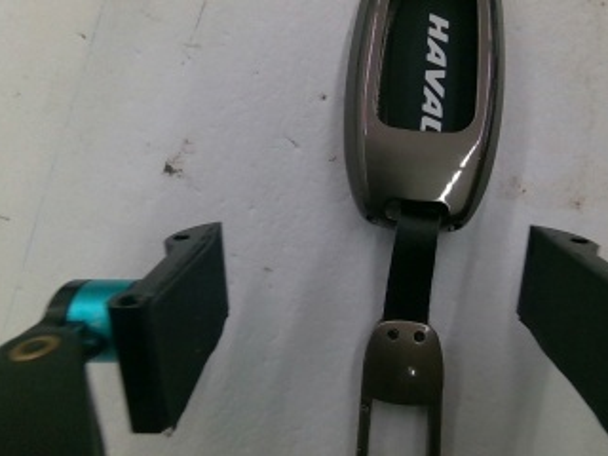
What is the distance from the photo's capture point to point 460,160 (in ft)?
0.33

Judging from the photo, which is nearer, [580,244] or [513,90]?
[580,244]

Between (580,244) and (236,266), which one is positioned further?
(236,266)

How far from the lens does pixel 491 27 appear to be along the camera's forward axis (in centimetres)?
10.6

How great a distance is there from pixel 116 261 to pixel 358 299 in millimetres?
75

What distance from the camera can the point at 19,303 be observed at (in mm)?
134

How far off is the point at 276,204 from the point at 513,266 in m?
0.07

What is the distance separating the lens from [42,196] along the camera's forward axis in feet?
0.45

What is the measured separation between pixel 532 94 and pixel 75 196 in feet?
0.47

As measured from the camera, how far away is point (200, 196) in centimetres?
12.9

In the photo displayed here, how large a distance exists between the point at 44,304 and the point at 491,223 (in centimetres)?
13.7

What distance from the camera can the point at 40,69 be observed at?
14.4cm

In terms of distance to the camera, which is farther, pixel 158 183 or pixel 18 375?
pixel 158 183

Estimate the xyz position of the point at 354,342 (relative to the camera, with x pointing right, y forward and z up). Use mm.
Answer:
(14, 116, -32)

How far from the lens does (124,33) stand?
0.464ft

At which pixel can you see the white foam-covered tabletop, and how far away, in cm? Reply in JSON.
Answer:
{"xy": [52, 122], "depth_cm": 14.1}

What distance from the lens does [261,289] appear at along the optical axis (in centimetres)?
12.2

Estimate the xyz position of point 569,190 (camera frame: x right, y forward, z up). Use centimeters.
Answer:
(7.6, 11.2, 1.1)
